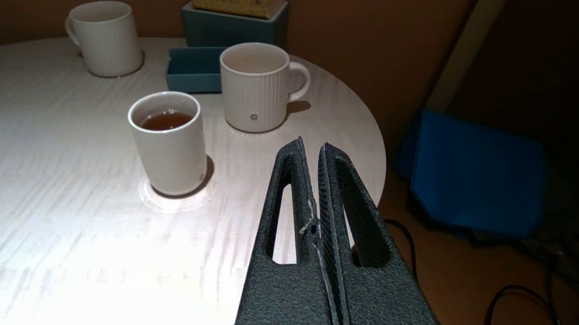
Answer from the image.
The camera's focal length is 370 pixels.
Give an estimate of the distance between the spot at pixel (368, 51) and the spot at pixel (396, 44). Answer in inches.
2.4 inches
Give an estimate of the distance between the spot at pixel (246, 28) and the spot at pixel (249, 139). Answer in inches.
8.7 inches
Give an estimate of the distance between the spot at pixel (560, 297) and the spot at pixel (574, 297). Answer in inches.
1.2 inches
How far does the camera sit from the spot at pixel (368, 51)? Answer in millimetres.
804 millimetres
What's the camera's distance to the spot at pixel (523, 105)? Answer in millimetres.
817 millimetres
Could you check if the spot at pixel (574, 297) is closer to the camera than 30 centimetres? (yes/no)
no
